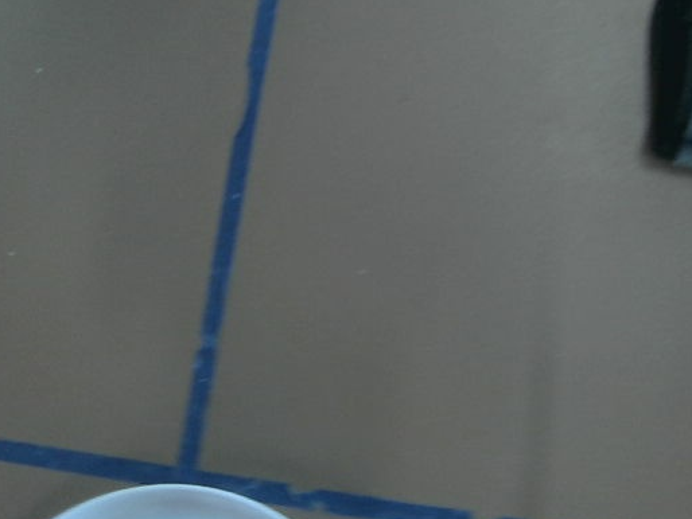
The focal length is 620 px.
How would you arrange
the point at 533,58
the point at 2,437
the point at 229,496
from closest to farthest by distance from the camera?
the point at 229,496 < the point at 2,437 < the point at 533,58

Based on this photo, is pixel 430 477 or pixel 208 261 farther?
pixel 208 261

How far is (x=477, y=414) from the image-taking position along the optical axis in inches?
10.44

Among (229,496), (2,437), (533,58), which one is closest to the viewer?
(229,496)

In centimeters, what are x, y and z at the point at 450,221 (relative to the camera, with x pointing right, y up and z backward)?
(4.8, 1.7, -28.4)

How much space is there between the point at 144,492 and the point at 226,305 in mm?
85

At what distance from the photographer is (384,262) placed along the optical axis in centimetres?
28.1

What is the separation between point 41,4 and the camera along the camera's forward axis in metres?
0.319

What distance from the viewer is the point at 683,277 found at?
27.4 centimetres

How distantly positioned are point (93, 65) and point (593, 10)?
0.245m

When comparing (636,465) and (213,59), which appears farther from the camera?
(213,59)

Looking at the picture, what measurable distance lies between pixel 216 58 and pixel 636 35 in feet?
0.666

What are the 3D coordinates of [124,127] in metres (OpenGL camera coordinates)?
(-0.107, 0.064, -0.302)

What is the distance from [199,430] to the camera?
0.888 ft

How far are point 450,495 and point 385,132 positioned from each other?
0.543 feet

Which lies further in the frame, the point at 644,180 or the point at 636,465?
the point at 644,180

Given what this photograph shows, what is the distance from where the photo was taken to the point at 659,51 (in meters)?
0.297

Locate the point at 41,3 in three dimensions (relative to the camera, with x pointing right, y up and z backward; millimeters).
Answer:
(-155, 130, -319)

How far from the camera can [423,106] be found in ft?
0.972

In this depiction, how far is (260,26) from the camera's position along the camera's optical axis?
12.21 inches

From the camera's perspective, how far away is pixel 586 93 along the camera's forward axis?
29.4 centimetres

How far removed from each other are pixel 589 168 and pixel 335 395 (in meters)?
0.155

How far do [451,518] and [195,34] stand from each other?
256 millimetres
